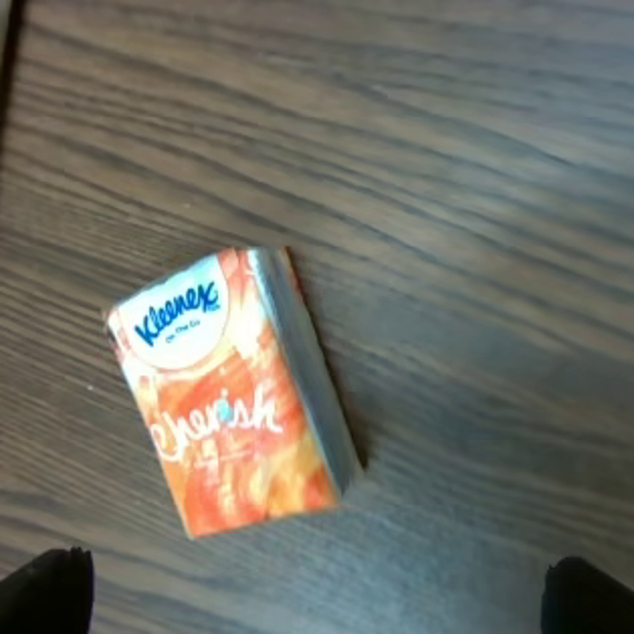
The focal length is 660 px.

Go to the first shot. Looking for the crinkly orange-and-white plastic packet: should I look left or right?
left
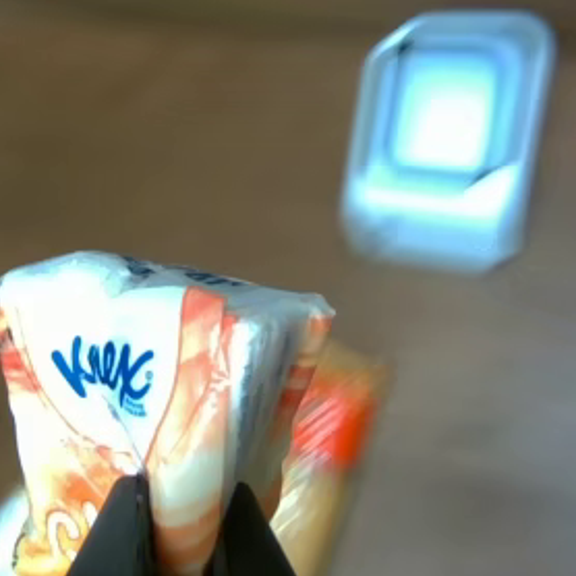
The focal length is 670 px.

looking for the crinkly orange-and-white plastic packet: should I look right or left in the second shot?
left
